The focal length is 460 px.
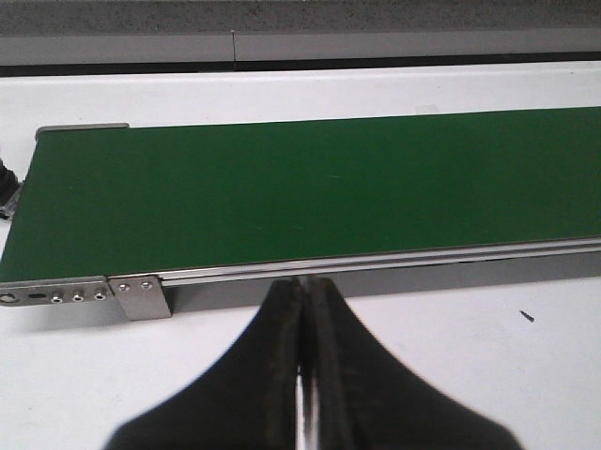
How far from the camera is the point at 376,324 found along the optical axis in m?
0.386

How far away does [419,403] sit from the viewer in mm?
66

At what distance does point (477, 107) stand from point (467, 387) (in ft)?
1.112

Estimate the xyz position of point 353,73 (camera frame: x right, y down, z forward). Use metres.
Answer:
(0.067, -0.167, 0.588)

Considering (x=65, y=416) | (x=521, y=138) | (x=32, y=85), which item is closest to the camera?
(x=65, y=416)

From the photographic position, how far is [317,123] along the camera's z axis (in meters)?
0.431

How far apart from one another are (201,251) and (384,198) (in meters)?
0.153

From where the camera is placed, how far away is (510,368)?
368mm

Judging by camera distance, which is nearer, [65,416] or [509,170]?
[65,416]

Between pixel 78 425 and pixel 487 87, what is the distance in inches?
21.92

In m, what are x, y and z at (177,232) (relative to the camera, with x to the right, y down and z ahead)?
(-0.093, 0.022, 0.349)

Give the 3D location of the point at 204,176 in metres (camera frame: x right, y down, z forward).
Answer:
(-0.081, -0.023, 0.384)

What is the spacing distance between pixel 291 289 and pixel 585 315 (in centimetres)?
38.7

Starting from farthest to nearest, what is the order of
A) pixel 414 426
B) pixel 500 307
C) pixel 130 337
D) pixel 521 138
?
pixel 521 138, pixel 500 307, pixel 130 337, pixel 414 426

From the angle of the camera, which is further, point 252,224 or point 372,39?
point 372,39

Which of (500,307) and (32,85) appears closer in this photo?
(500,307)

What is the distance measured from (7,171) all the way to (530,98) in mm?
576

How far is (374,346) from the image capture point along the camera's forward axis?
84mm

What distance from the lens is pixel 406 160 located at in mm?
406

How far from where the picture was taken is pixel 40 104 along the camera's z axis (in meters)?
0.521

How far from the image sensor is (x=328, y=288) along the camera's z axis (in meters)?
0.110

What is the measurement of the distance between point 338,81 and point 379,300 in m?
0.298

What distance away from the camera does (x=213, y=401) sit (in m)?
0.065
